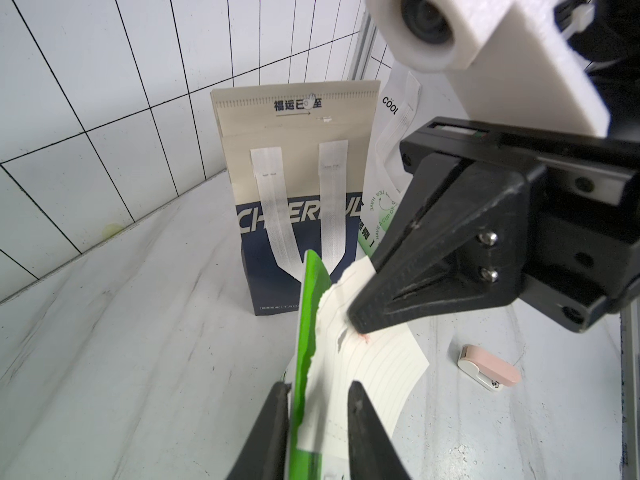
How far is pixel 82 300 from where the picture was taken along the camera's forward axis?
317 millimetres

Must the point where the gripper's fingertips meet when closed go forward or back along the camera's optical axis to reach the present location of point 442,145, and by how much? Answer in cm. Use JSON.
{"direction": "forward", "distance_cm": 3.5}

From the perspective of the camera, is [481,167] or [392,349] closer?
[481,167]

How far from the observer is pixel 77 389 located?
0.27 m

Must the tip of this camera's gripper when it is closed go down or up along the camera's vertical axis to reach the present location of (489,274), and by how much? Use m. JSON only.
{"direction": "up", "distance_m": 0.037}

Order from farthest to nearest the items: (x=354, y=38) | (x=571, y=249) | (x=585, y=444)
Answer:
(x=354, y=38) > (x=585, y=444) > (x=571, y=249)

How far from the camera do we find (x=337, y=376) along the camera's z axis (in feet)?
0.37

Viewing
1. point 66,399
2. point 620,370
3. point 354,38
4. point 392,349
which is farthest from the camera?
point 354,38

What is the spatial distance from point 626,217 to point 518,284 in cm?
4.2

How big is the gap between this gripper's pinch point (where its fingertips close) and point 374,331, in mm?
38

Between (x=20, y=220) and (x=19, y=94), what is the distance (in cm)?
12.8

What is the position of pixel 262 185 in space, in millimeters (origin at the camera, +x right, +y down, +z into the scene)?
(-50, -44, 234)

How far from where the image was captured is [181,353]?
312 millimetres

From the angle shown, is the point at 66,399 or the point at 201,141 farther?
the point at 201,141

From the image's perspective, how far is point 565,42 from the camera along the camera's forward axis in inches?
3.07

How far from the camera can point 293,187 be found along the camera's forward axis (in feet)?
0.80

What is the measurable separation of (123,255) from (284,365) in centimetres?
25.7

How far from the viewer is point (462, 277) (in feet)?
0.42

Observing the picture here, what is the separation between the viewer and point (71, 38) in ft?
0.80

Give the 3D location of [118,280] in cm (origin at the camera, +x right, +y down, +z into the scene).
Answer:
(-26.0, 4.9, 33.9)

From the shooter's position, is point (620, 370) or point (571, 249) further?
point (620, 370)

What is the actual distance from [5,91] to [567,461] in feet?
2.32

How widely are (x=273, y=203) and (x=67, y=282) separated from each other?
0.955 feet

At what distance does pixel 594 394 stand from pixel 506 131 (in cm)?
50.4

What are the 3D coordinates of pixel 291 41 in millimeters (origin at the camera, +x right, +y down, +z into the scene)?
(-50, -325, 470)

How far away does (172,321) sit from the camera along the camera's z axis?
328 mm

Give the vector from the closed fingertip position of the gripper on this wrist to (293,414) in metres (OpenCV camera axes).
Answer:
(-0.006, 0.002, -0.007)
